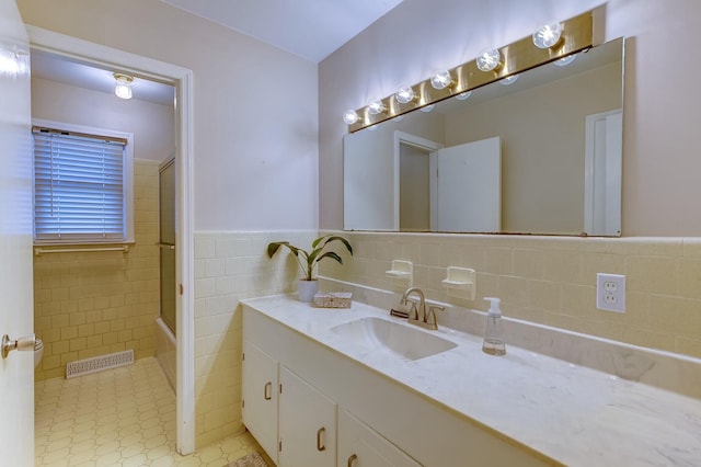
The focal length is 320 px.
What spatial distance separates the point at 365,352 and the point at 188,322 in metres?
1.12

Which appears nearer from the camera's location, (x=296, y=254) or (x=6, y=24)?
(x=6, y=24)

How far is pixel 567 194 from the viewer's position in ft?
3.57

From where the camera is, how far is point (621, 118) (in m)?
0.98

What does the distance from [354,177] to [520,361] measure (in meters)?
1.29

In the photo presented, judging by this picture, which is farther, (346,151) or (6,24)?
(346,151)

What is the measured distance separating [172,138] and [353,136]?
2.05m

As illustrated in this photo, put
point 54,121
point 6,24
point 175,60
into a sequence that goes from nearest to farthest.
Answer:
point 6,24 → point 175,60 → point 54,121

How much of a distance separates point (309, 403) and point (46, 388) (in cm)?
239

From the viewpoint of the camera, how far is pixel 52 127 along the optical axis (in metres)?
2.48

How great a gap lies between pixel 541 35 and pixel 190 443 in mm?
2428

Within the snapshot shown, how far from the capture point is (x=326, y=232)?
212cm

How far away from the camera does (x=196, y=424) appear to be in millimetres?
1760

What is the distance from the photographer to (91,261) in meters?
2.67

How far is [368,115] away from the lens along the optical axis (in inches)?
71.1

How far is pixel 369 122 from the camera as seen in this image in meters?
1.81

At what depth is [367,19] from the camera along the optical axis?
175 cm

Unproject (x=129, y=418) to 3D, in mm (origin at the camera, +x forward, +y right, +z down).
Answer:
(2041, -1393, 1165)

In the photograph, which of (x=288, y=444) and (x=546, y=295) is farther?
(x=288, y=444)

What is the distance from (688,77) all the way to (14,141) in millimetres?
1910

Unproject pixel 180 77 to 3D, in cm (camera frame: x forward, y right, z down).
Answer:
(169, -89, -81)

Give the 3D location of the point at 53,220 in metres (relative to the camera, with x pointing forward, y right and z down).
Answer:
(2.52, -2.31, -0.10)

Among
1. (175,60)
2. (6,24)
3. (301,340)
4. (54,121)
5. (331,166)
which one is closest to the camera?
(6,24)
